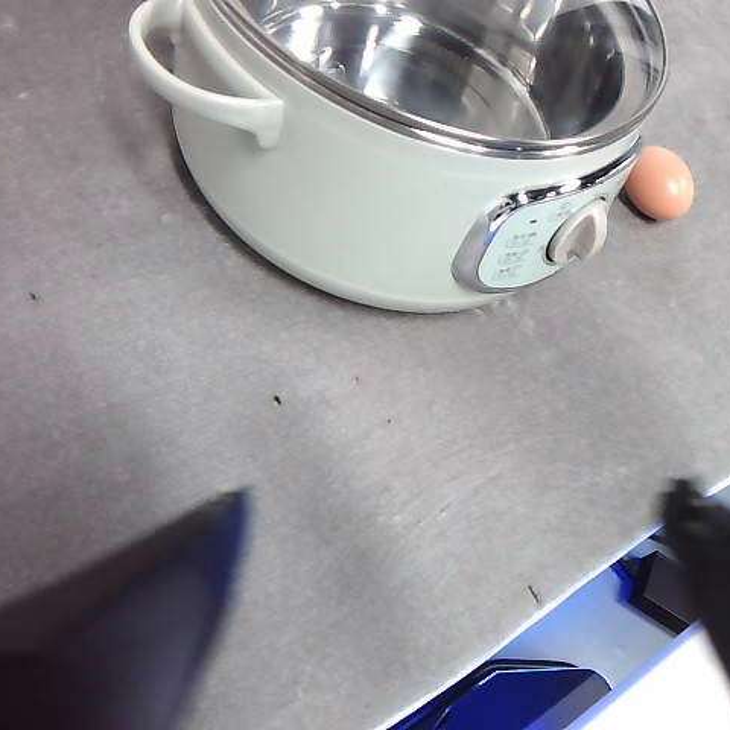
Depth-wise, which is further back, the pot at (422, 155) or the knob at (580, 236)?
knob
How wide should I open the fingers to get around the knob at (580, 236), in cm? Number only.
3.5
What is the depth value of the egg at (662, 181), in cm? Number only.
48.8
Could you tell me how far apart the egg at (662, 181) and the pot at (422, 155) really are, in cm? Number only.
26.6
